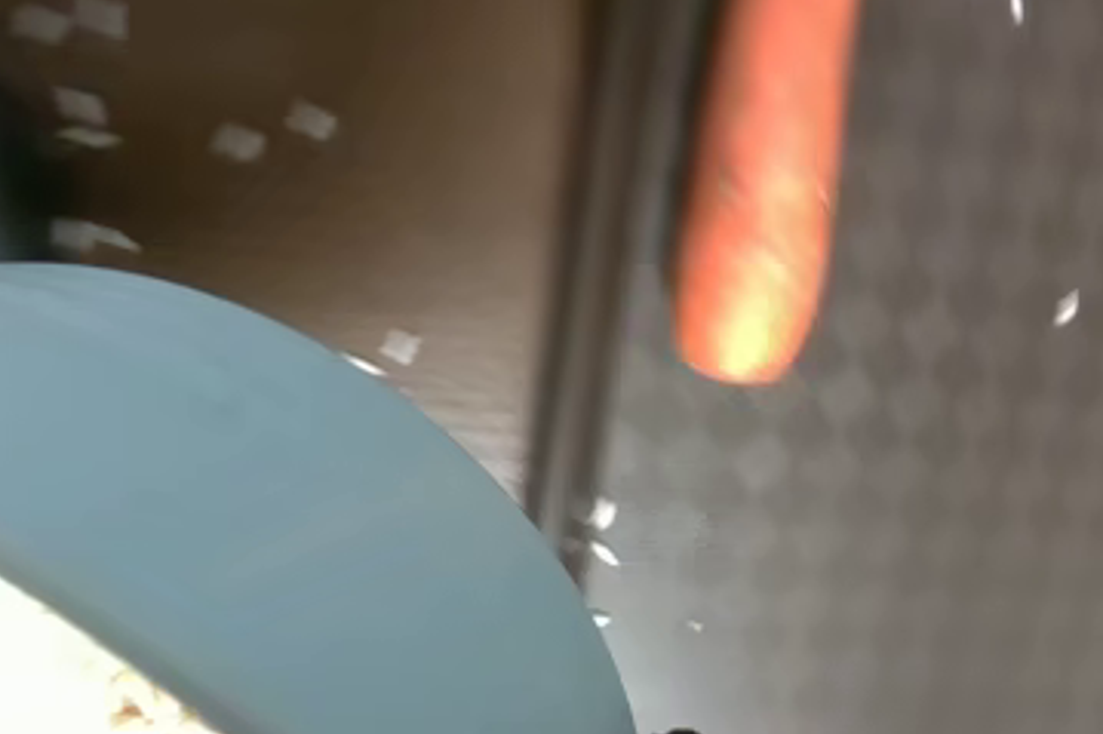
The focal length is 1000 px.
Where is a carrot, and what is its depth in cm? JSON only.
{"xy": [775, 102], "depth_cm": 18.9}
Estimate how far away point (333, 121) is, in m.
0.196
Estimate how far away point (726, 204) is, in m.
0.193
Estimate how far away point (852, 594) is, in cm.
24.9
